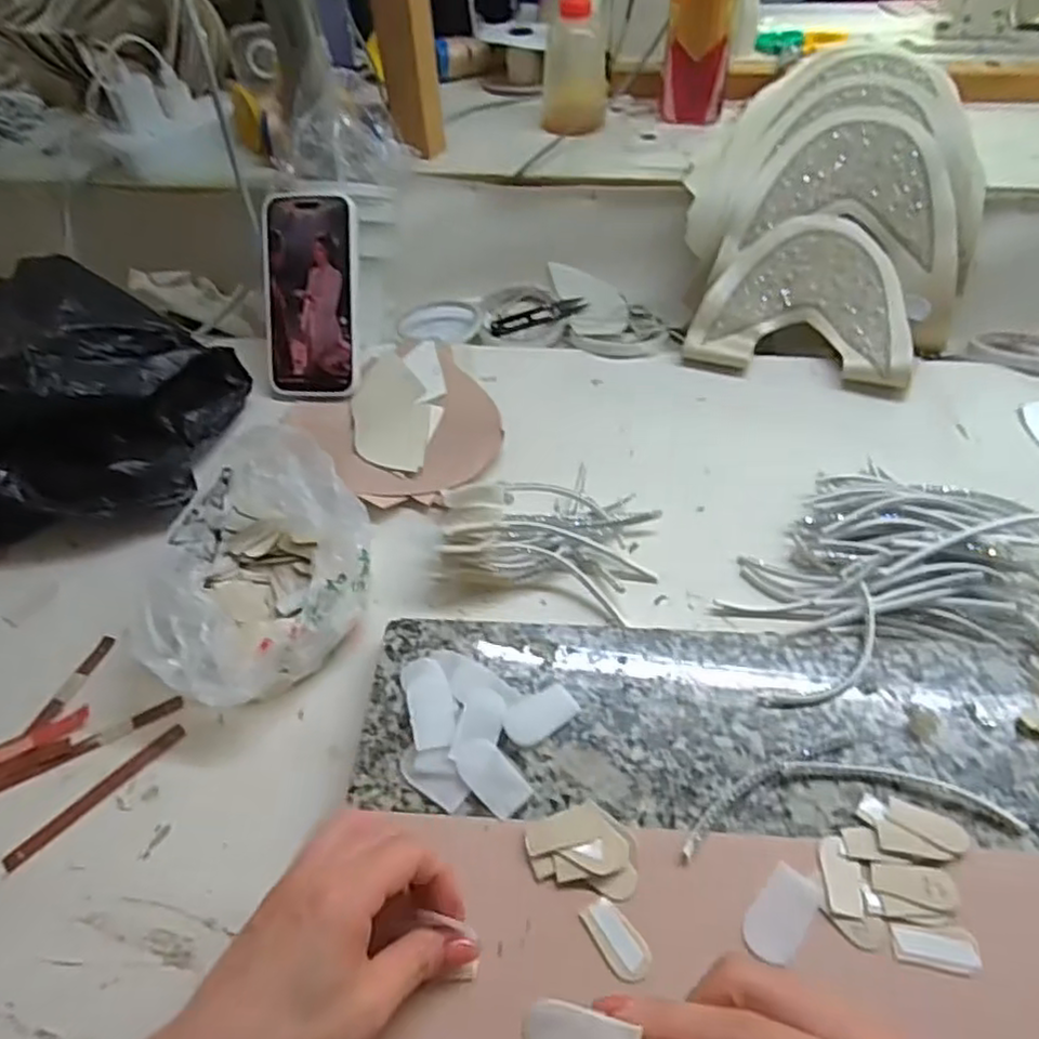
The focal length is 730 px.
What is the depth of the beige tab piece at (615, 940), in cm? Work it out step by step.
Opposite edges: (590, 902), (644, 978)
Physical size parallel to the image plane: about 4.3 cm
Size in pixels = sqrt((644 - 590)^2 + (978 - 902)^2) = 93 px
Depth = focal length * physical size / size in pixels = 730 * 4.3 / 93 = 33.8 cm
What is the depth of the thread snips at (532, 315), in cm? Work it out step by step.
Opposite edges: (488, 329), (587, 303)
Physical size parallel to the image plane: about 10.0 cm
Size in pixels = sqrt((587 - 488)^2 + (329 - 303)^2) = 102 px
Depth = focal length * physical size / size in pixels = 730 * 10.0 / 102 = 71.6 cm
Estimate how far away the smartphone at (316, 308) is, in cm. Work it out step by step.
Opposite edges: (308, 191), (316, 400)
Physical size parallel to the image plane: about 17.9 cm
Size in pixels = sqrt((316 - 308)^2 + (400 - 191)^2) = 209 px
Depth = focal length * physical size / size in pixels = 730 * 17.9 / 209 = 62.5 cm
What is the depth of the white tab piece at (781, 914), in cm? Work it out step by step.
Opposite edges: (807, 877), (755, 956)
Physical size parallel to the image plane: about 4.5 cm
Size in pixels = sqrt((807 - 755)^2 + (956 - 877)^2) = 95 px
Depth = focal length * physical size / size in pixels = 730 * 4.5 / 95 = 34.6 cm
